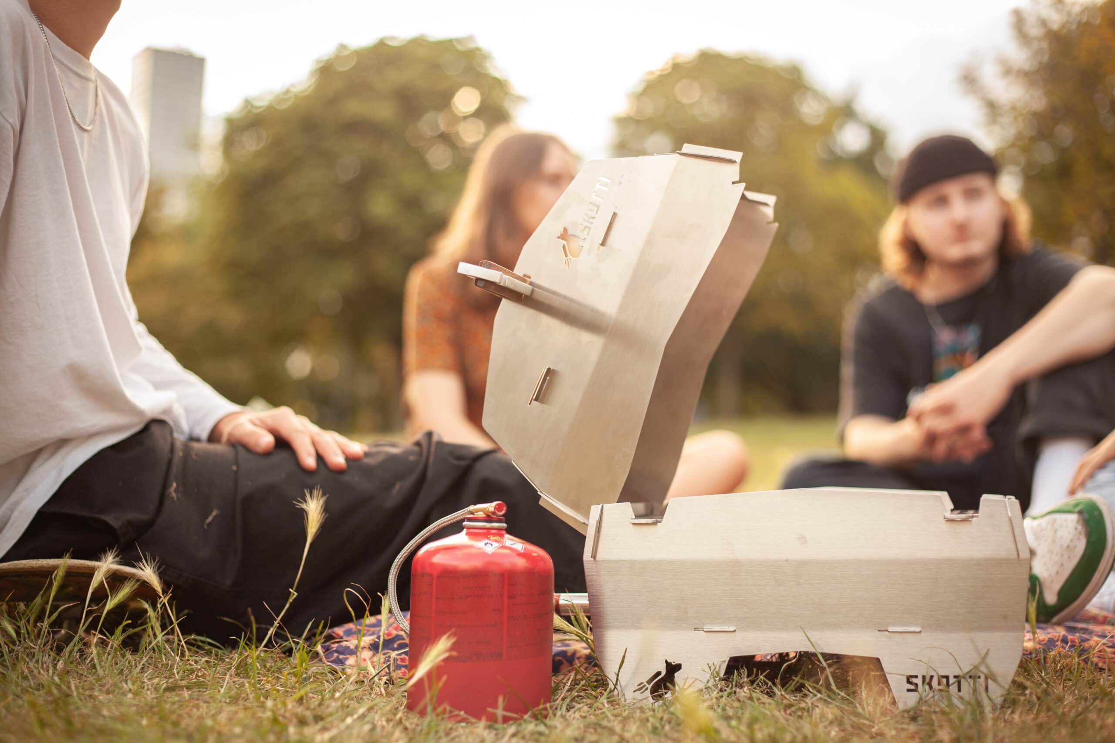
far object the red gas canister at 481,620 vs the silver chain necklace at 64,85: The silver chain necklace.
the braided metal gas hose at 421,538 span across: 0.6 centimeters.
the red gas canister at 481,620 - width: 11.1 centimeters.
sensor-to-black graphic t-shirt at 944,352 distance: 149.1 centimeters.
